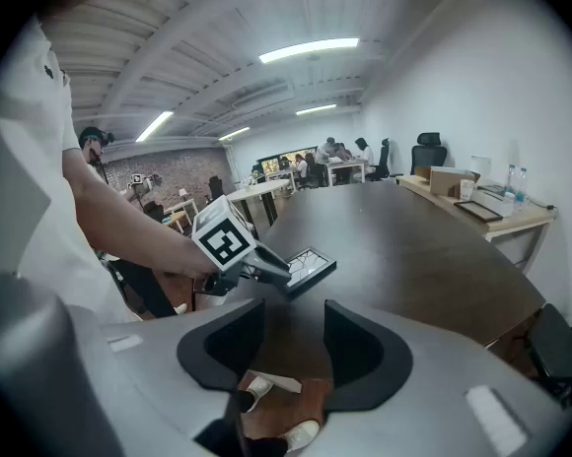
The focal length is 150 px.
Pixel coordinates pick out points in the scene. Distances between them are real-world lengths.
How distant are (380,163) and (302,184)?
5.992 ft

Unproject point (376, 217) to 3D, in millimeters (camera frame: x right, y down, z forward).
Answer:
(361, -47, 535)

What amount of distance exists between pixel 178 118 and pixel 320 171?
3.214m

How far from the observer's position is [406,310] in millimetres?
197

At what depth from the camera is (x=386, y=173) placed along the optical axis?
97.37 inches

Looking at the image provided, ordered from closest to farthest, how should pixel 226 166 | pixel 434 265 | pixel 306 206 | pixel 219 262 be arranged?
1. pixel 219 262
2. pixel 434 265
3. pixel 306 206
4. pixel 226 166

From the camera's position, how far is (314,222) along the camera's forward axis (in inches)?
24.04

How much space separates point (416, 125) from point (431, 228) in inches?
86.73

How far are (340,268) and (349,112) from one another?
480.3 cm

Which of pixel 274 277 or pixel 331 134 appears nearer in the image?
pixel 274 277

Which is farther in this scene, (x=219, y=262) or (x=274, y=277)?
(x=274, y=277)

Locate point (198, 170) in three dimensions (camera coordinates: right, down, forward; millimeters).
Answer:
(-2396, -1574, 3673)

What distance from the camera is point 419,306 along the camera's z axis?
0.632 ft

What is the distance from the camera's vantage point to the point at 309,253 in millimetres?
424

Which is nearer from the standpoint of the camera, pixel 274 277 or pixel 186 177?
pixel 274 277

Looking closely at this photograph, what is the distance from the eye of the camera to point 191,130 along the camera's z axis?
3214 millimetres

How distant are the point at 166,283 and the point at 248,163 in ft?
13.242

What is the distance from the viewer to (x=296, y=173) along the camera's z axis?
11.509 ft

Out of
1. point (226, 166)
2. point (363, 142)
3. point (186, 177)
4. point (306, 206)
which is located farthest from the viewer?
point (226, 166)

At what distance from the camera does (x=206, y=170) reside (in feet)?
12.919

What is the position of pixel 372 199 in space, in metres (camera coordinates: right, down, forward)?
(0.460, -0.159, 0.717)

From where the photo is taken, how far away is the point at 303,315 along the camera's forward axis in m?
0.255

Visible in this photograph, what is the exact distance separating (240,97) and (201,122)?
1246 mm
